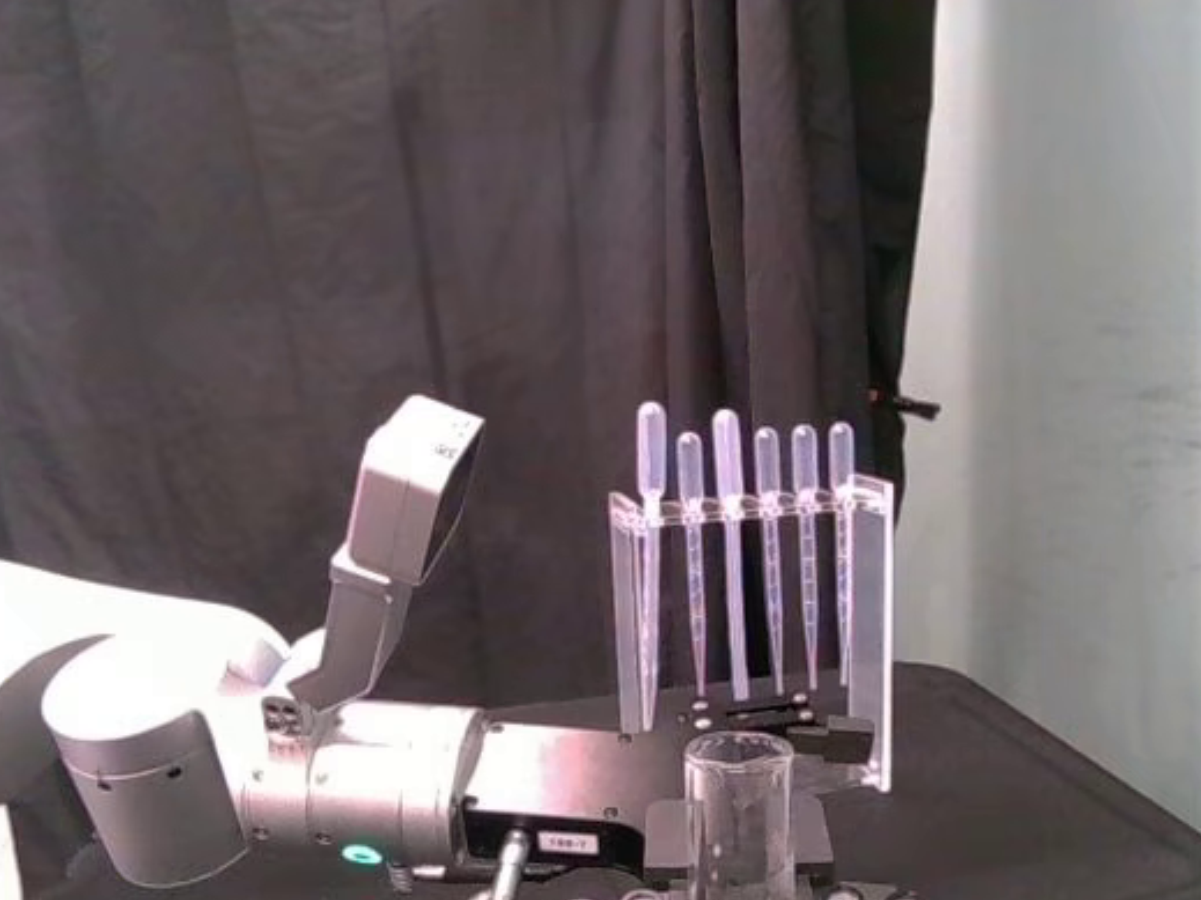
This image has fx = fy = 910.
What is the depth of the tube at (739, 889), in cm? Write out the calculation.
Actual span ≈ 1.7 cm
Edge pixels: (689, 890), (795, 889)
Span in the image = √((795 − 689)² + (890 − 889)²) = 106 px
Depth = focal length × actual span / span in the image = 910 × 1.7 / 106 = 14.6 cm
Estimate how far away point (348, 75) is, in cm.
109.8
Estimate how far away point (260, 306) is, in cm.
114.4
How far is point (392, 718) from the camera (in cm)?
33.3
